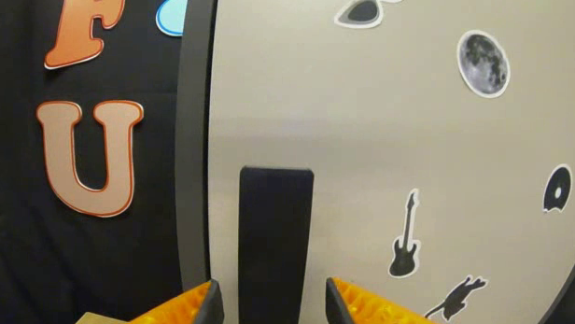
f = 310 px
### Estimate the real-world distance between the spot at (32, 25) and the cabinet at (415, 112). (in inches) Leave out the unit.
38.0

### what is distance of the spot at (502, 70) to the camera
(in inches) Leave out the unit.
6.1

### The cabinet at (415, 112) is how far from the camera? (in inches) Leave out the unit.
6.1

